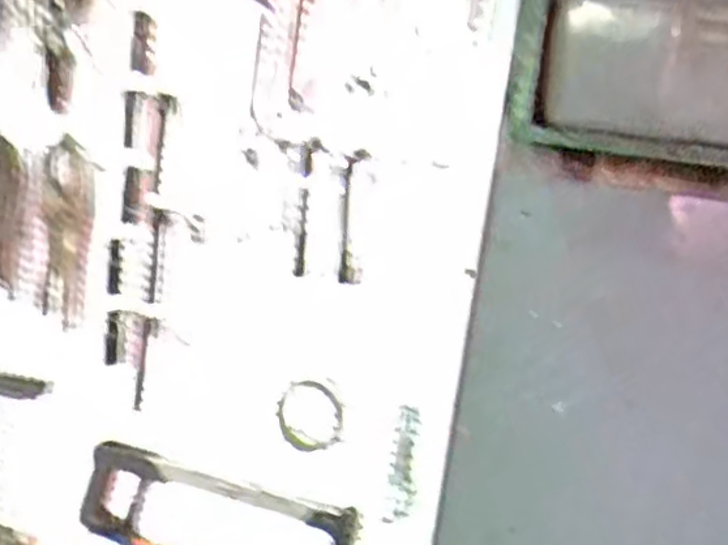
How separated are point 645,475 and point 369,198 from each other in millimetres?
526

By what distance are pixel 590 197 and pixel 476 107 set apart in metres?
0.17

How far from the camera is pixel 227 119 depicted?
3.147ft

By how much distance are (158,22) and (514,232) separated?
1.721 ft

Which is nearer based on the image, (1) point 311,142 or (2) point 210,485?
(1) point 311,142

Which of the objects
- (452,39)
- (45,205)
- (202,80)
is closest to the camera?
(452,39)

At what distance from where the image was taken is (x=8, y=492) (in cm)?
118.3

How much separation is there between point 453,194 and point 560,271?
7.09 inches

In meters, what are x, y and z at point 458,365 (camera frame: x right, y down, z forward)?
(0.118, 0.116, 0.957)

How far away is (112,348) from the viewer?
41.73 inches

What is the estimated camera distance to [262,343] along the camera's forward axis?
1.00m

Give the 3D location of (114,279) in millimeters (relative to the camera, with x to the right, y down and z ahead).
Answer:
(-339, 10, 1044)

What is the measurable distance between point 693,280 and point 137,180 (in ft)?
2.30

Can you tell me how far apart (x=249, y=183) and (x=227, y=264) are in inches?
4.36

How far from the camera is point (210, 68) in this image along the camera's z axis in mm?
957

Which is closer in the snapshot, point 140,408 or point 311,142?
point 311,142

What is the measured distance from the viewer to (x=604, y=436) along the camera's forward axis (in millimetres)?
1021

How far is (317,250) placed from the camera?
943mm

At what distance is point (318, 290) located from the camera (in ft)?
3.14

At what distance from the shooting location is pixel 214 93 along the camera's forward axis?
95.9 cm

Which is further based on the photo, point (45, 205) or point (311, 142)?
point (45, 205)

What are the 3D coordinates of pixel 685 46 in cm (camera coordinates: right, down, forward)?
(28.0, -19.7, 67.1)

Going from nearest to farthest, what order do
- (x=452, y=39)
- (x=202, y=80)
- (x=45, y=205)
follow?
(x=452, y=39) → (x=202, y=80) → (x=45, y=205)
